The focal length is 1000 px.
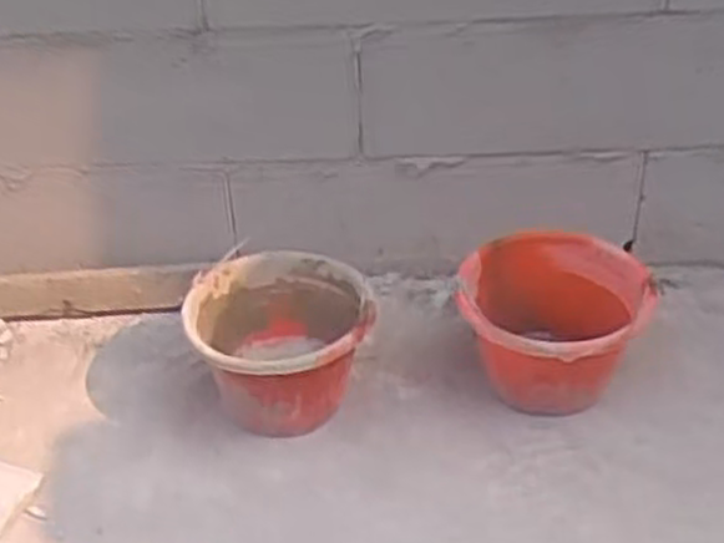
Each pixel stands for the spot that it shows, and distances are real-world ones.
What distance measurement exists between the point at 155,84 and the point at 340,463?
1.861ft

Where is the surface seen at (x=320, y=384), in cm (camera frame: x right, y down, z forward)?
(-5.0, 13.7, 121.3)

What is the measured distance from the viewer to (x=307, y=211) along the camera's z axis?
58.29 inches

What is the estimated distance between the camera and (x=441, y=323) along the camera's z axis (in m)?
1.444

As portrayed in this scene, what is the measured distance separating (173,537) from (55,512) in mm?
150

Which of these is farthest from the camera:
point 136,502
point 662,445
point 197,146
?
point 197,146

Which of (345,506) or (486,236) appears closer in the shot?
(345,506)

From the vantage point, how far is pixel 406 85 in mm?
1402

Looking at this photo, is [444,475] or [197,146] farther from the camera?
[197,146]

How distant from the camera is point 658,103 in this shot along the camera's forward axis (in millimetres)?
1332

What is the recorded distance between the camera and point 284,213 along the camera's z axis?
1.484 meters

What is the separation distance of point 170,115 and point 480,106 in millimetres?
428

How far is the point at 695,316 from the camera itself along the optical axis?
4.665 feet

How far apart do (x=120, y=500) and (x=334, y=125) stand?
0.612 m

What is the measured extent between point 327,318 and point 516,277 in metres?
0.263

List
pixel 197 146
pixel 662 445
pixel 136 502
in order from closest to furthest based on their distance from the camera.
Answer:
pixel 136 502, pixel 662 445, pixel 197 146

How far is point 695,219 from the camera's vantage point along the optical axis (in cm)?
145.9

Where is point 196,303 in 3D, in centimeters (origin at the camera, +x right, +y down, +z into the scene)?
(-21.4, 4.1, 128.6)

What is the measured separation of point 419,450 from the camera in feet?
4.193

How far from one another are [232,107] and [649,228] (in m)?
0.626

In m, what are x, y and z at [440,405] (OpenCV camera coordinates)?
(0.105, 0.179, 1.339)

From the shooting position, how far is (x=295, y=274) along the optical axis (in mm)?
1335
